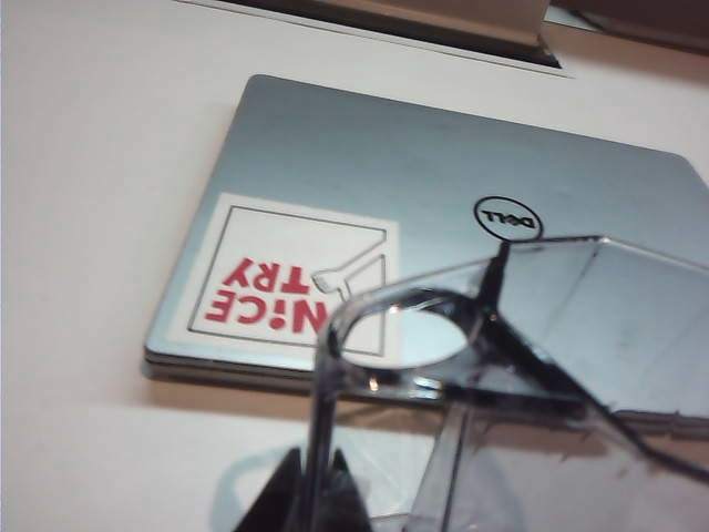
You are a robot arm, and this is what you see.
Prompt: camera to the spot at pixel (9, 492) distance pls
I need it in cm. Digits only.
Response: 15.9

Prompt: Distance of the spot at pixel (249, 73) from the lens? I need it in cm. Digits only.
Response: 38.0

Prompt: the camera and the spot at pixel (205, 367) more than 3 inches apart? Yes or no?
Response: Yes

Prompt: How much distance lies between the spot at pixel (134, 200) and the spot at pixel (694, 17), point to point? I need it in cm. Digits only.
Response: 66.7

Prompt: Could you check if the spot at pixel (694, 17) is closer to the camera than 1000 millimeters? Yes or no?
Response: Yes

